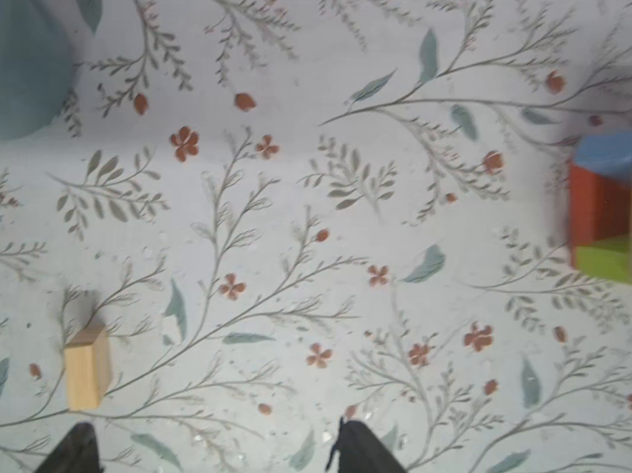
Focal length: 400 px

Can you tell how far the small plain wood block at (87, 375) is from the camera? 7.0 inches
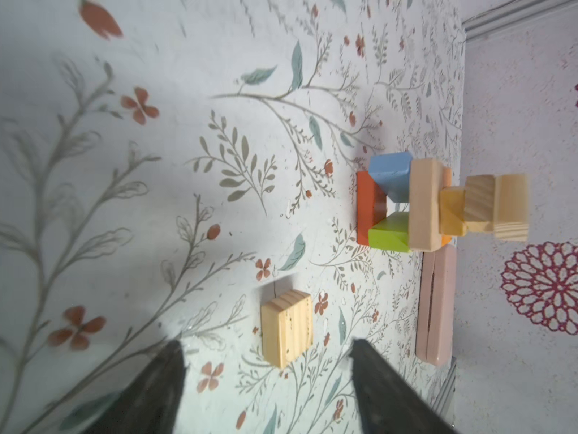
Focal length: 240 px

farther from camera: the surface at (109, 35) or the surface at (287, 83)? The surface at (287, 83)
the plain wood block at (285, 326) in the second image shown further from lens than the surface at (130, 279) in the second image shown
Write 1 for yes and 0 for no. 1
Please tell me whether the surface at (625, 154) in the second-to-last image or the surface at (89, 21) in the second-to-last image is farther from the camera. The surface at (625, 154) in the second-to-last image
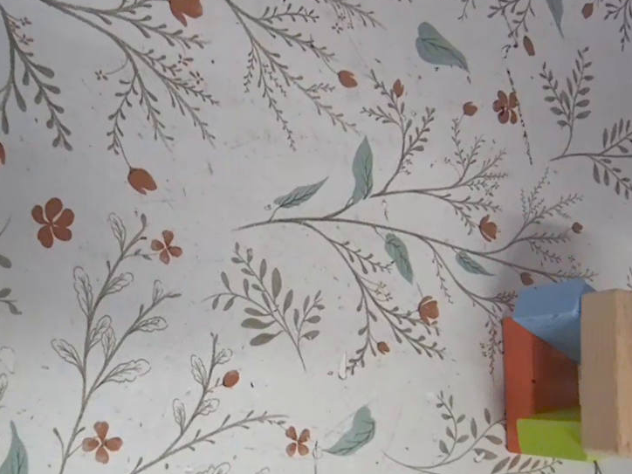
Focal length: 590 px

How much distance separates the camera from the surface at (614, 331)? 10.3 inches
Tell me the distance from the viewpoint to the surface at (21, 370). 7.4 inches
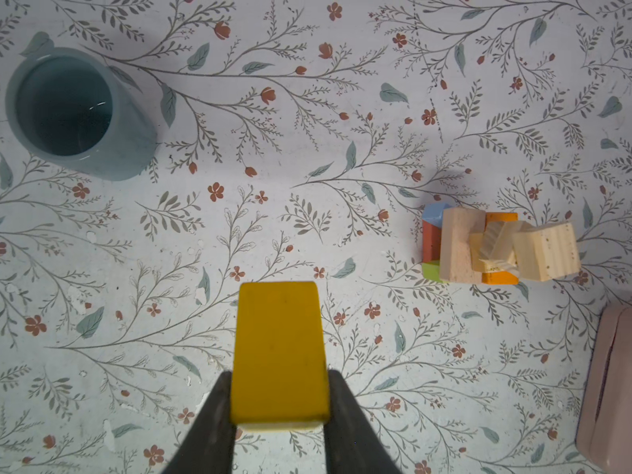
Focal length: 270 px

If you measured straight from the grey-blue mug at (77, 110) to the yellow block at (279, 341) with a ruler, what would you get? 10.6 inches
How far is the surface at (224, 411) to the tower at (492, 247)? 8.5 inches
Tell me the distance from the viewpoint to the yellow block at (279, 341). 3.5 inches
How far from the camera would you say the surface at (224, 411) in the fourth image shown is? 2.8 inches
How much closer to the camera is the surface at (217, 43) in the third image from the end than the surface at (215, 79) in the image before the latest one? 5.8 inches
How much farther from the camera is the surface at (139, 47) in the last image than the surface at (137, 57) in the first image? 1.6 inches
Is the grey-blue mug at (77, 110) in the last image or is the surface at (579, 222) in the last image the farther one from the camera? The surface at (579, 222) in the last image
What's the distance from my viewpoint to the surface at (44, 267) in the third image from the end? 2.7 inches
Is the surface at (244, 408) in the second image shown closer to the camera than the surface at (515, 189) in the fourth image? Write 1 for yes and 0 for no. 1
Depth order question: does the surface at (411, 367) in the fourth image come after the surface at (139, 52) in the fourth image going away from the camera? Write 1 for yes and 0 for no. 1
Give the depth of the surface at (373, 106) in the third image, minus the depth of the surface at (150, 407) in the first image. 3.3 inches
